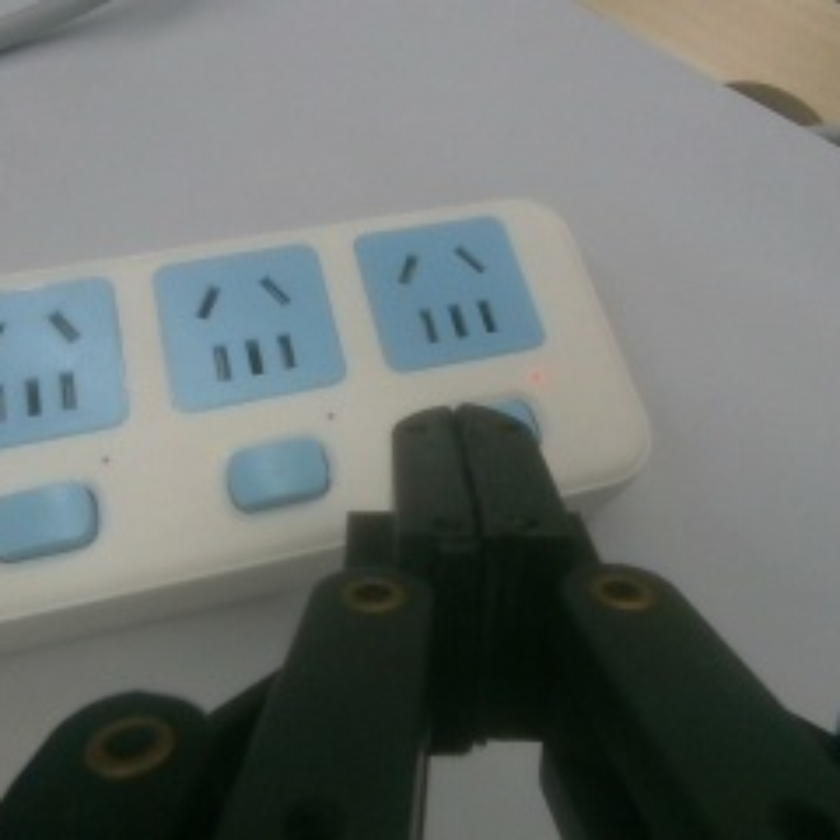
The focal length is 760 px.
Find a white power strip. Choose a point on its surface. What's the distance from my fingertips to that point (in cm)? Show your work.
Where the fingertips would meet: at (447, 464), depth ≈ 11.2 cm
White power strip: at (173, 456), depth ≈ 14.1 cm
Ahead = object depth − fingertip depth = 14.1 − 11.2 = 2.9 cm
Right of the fingertips ≈ -4.9 cm
Down from the fingertips ≈ 0.0 cm
Distance = √(ahead² + right² + down²) = √(2.9² + (-4.9)² + 0.0²) = 5.7 cm
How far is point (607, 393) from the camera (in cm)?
15.5
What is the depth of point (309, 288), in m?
0.16
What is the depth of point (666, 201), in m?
0.22
